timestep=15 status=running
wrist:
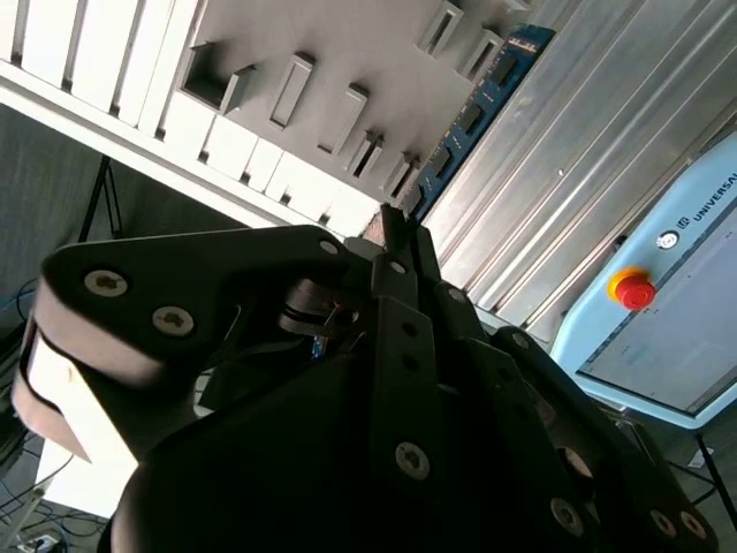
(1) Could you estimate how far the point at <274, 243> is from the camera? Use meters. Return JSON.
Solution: {"estimate_m": 0.108}
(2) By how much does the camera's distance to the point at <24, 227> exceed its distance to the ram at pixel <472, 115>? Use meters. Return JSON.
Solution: {"estimate_m": 1.225}
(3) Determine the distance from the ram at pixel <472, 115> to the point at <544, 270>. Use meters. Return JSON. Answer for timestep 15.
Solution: {"estimate_m": 0.323}
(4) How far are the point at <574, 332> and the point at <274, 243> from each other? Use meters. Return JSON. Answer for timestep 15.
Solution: {"estimate_m": 0.394}
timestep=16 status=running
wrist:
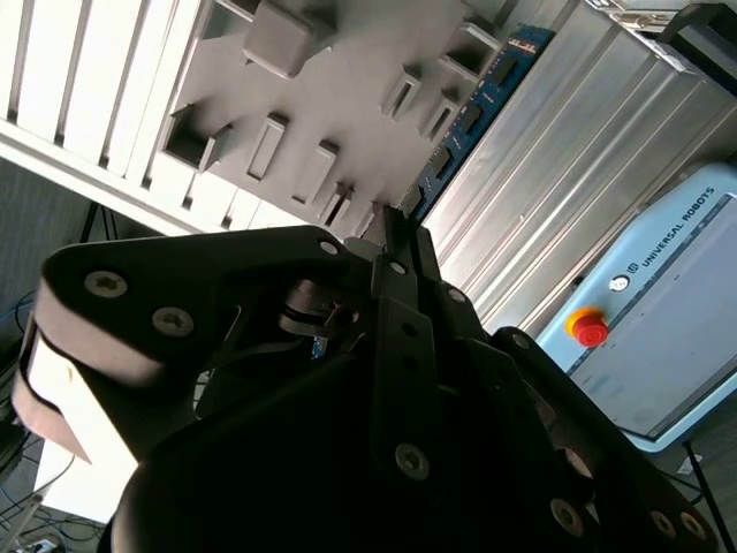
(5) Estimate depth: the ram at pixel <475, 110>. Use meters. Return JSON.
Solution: {"estimate_m": 0.157}
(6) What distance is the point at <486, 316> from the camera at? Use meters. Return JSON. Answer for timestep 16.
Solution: {"estimate_m": 0.479}
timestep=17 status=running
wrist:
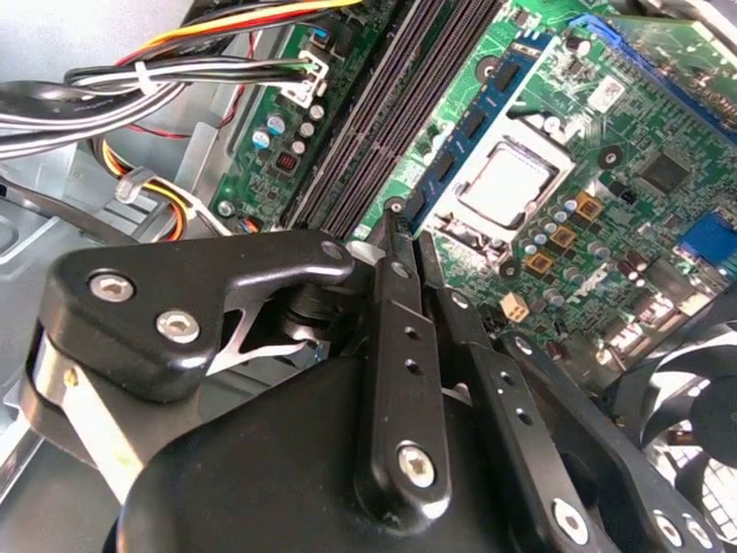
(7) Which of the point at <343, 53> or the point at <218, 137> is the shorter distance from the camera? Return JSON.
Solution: {"estimate": "point at <343, 53>"}
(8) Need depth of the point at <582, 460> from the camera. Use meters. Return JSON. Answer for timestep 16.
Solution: {"estimate_m": 0.101}
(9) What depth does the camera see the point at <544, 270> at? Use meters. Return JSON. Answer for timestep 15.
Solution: {"estimate_m": 0.443}
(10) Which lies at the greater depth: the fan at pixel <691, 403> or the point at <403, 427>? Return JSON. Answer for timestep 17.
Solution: {"estimate": "fan at pixel <691, 403>"}
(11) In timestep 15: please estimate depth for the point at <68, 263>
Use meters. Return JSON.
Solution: {"estimate_m": 0.076}
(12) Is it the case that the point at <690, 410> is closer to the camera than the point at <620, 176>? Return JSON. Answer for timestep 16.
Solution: {"estimate": false}
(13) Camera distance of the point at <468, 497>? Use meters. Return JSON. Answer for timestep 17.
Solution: {"estimate_m": 0.072}
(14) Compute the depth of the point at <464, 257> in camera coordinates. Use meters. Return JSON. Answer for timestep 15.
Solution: {"estimate_m": 0.441}
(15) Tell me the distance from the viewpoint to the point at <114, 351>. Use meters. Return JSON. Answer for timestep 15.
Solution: {"estimate_m": 0.069}
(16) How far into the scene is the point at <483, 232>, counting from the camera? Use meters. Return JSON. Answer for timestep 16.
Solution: {"estimate_m": 0.430}
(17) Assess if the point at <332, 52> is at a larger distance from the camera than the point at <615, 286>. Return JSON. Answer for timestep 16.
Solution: {"estimate": false}
